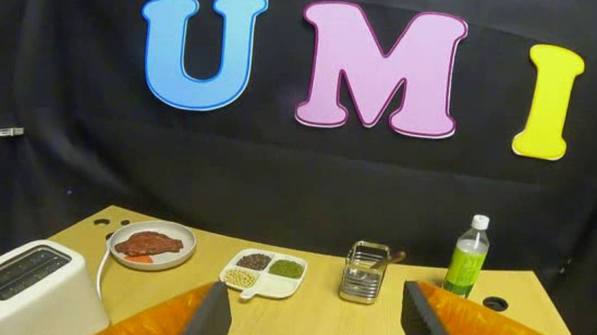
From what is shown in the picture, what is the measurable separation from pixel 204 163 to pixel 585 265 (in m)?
1.12

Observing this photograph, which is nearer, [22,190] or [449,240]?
[449,240]

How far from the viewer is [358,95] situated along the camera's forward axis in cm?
75.5

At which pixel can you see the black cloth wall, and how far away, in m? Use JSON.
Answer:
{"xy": [325, 178], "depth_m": 0.828}

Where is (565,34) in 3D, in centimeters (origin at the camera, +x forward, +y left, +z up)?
(61.2, -62.9, 35.5)

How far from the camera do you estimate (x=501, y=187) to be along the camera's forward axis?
2.458 feet

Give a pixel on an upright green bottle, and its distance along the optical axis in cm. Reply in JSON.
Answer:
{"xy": [467, 255], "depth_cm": 55.6}

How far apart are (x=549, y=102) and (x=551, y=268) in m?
0.53

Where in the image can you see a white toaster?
[27, 294]

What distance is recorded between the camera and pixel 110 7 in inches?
32.41

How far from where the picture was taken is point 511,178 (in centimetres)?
73.9

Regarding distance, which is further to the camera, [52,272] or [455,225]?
[455,225]

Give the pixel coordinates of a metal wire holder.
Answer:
[364, 272]

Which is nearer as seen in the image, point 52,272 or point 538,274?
point 52,272

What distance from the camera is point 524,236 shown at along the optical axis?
77.2 cm

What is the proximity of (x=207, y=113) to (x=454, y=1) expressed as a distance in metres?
0.66

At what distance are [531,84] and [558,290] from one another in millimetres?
739

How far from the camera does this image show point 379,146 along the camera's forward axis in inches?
30.71

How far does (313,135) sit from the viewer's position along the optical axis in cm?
80.5

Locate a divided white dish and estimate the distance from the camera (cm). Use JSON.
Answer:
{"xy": [264, 273], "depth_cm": 68.5}

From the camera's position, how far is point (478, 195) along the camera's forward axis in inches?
30.13

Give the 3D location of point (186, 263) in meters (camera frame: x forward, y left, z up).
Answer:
(0.719, 0.242, -0.239)
